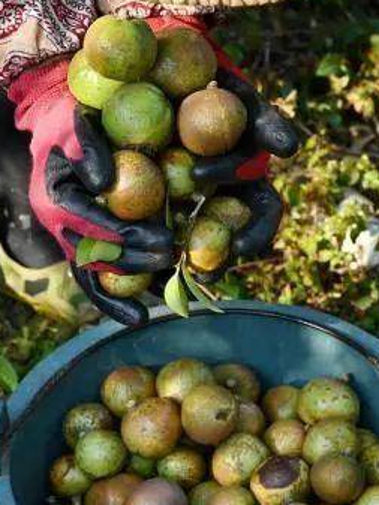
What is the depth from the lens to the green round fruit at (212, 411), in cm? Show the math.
Edges: (210, 383), (210, 446)
Real size across the line of sight ≈ 14.0 cm
Size in the image = 446 - 383 = 63 px
Focal length ≈ 1240 px
Depth = focal length · real size / size in the image = 1240 · 14.0 / 63 = 275.6 cm
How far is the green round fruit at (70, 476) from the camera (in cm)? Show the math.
Edges: (55, 460), (81, 495)
Real size across the line of sight ≈ 10.0 cm
Size in the image = √((81 - 55)² + (495 - 460)²) = 44 px
Depth = focal length · real size / size in the image = 1240 · 10.0 / 44 = 281.8 cm
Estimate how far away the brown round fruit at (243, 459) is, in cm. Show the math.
Edges: (211, 457), (268, 457)
Real size across the line of sight ≈ 12.6 cm
Size in the image = 268 - 211 = 57 px
Depth = focal length · real size / size in the image = 1240 · 12.6 / 57 = 274.1 cm
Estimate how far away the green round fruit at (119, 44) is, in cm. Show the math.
Edges: (82, 47), (157, 47)
Real size across the line of sight ≈ 14.8 cm
Size in the image = 157 - 82 = 75 px
Depth = focal length · real size / size in the image = 1240 · 14.8 / 75 = 244.7 cm
